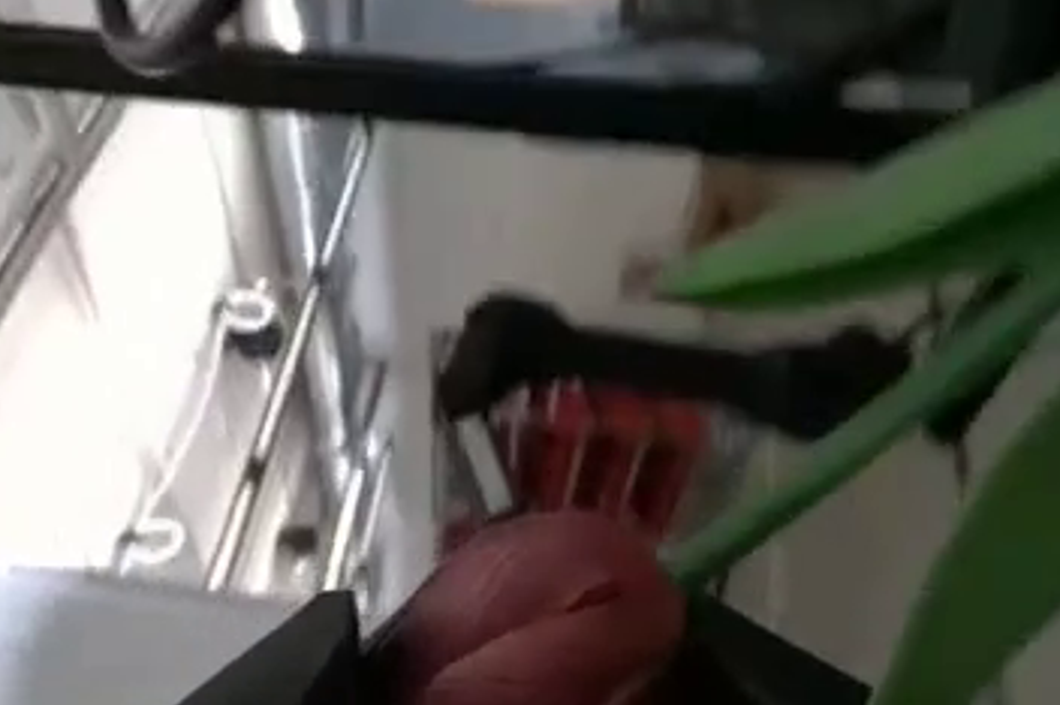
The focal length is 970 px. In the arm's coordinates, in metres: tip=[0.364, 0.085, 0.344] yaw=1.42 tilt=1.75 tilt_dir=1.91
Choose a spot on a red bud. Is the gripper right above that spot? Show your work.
Red bud: pixel (522, 673)
Where the gripper would land: right of the image
Gap right in the image ≈ -0.012 m
Gap up in the image ≈ -0.011 m
Image right, in the arm's axes = (cos(yaw), sin(yaw)) = (cos(1.42), sin(1.42)) = (0.150, 0.989)
Image up, in the arm's axes = (-sin(yaw), cos(yaw)) = (-0.989, 0.150)
Move = gap right × image right + gap up × image up = -0.012 × (0.150, 0.989) + (-0.011) × (-0.989, 0.150) = (0.009, -0.014) m
Target = tip + move = (0.364, 0.085) + (0.009, -0.014) = (0.373, 0.071) m
Distance to move = √(0.009² + (-0.014)²) = 0.017 m
Lined up (within 0.02 m)? 0.017 < 0.02, so yes
